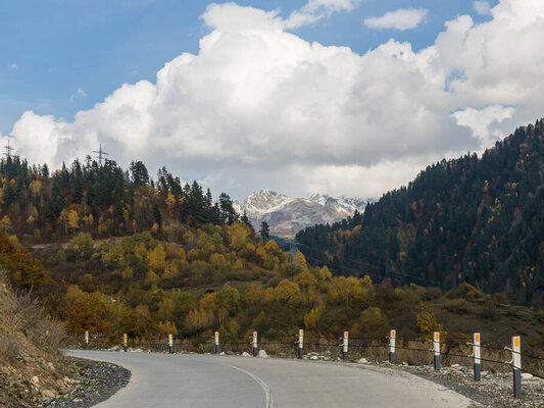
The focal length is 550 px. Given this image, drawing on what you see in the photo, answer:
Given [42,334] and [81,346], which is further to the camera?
[81,346]

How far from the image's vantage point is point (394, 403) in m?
11.0

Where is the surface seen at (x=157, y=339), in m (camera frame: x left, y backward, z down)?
(11.38, -55.48, 13.48)

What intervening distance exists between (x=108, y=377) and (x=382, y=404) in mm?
11014

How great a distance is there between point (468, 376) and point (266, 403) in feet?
26.9

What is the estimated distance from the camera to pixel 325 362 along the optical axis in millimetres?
22197

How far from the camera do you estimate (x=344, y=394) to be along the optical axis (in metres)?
12.5

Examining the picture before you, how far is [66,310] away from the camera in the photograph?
240ft

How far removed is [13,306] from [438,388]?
1356 cm

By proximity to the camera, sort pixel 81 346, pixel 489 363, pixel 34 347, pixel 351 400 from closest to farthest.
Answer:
pixel 351 400
pixel 34 347
pixel 489 363
pixel 81 346

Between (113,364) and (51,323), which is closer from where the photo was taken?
(51,323)

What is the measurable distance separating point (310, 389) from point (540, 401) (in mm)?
5210

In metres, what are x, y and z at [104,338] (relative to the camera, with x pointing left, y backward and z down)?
(18.20, -60.71, 14.61)

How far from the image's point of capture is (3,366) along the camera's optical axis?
1315 centimetres

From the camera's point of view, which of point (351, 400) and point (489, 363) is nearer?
point (351, 400)

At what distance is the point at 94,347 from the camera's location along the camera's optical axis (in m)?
50.4

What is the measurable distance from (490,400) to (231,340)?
148 ft

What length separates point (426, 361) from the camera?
850 inches

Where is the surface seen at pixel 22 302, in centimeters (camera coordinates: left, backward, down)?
(863, -1941, 342)

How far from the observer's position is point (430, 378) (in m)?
15.7

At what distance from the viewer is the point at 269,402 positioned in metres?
11.5

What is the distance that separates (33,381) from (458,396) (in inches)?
397

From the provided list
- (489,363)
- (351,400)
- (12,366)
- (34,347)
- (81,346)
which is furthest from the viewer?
(81,346)
